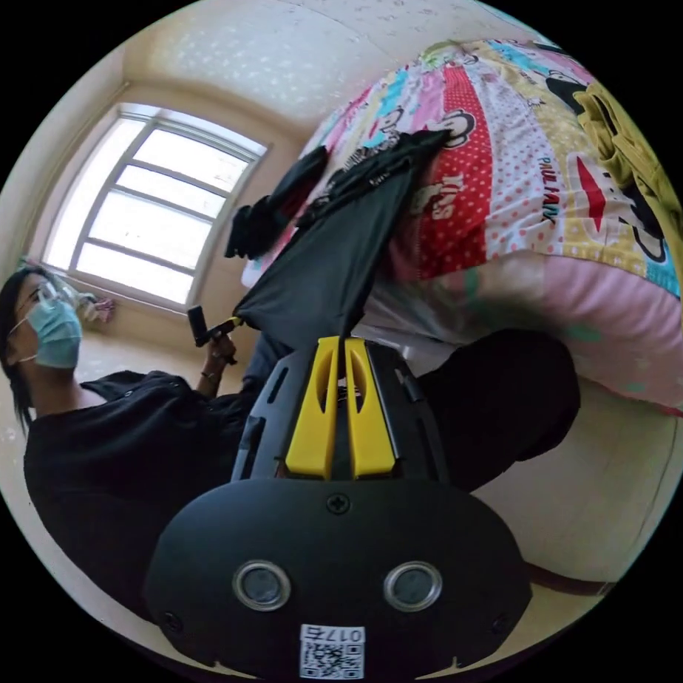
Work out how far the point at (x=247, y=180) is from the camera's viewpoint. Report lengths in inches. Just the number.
49.0
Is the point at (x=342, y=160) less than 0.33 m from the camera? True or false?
false
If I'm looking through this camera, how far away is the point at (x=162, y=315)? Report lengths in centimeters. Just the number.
115.2
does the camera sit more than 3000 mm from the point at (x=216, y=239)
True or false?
false
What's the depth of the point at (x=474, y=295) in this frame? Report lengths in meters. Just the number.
0.215
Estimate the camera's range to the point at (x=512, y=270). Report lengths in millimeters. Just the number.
164
